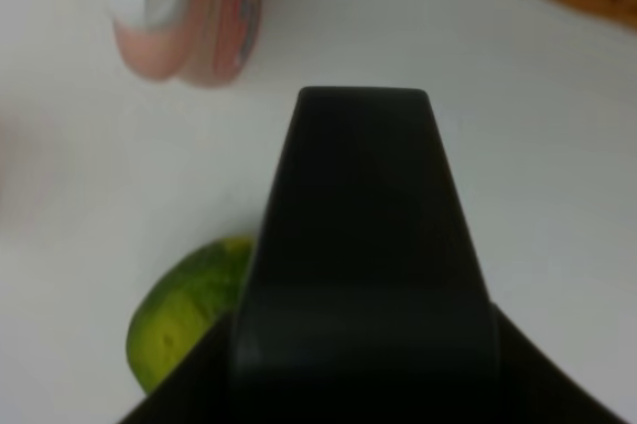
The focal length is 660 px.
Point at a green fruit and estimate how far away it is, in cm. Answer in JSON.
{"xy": [200, 289], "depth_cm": 27.4}
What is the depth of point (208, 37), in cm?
26.1
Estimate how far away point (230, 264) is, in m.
0.28
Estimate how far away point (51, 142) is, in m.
0.33
